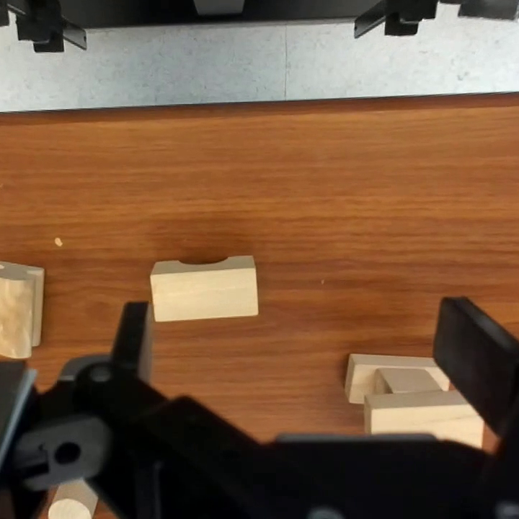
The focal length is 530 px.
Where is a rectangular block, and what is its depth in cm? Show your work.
Pixel: (198, 290)
Edges: (152, 292), (256, 285)
Size in pixels = sqrt((256 - 152)^2 + (292 - 285)^2) = 104 px
True size ≈ 6.0 cm
Depth = focal length * true size / size in pixels = 530 * 6.0 / 104 = 30.6 cm
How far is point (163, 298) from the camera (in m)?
0.304
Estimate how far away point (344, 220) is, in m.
0.323
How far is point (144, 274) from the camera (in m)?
0.339
